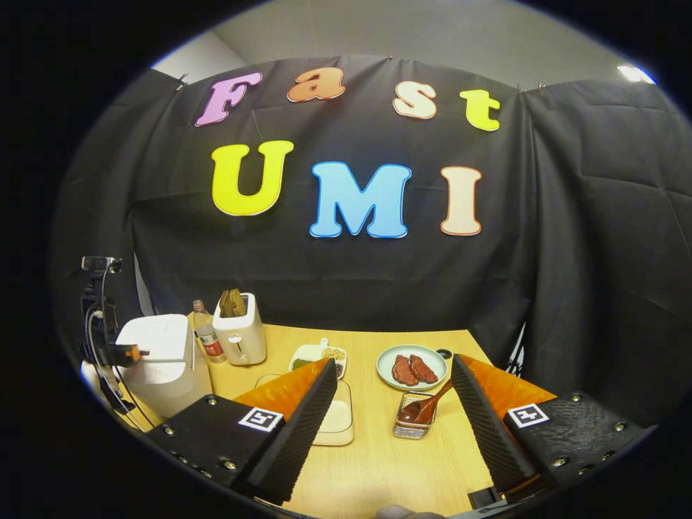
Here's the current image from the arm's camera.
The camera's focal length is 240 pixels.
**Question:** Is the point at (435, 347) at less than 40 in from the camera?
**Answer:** Yes.

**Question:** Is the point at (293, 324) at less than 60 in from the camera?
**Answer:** Yes.

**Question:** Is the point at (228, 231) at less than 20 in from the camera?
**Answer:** No.

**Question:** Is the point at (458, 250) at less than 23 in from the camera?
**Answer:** No.

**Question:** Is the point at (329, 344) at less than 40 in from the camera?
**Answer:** Yes.

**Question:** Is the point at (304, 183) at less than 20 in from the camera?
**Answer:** No.

